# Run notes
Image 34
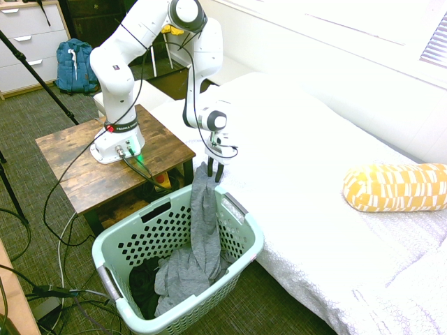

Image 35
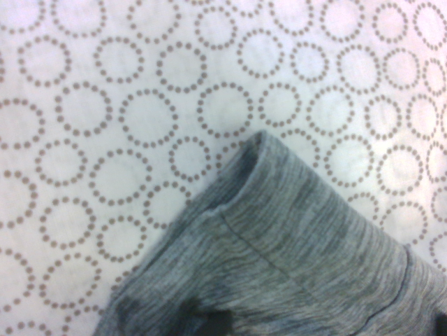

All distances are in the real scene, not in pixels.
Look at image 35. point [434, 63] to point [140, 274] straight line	136 mm
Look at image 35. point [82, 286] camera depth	129 mm
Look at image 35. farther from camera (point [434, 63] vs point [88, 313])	point [434, 63]
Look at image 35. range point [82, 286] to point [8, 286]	20 mm
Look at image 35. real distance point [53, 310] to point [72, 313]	6 mm
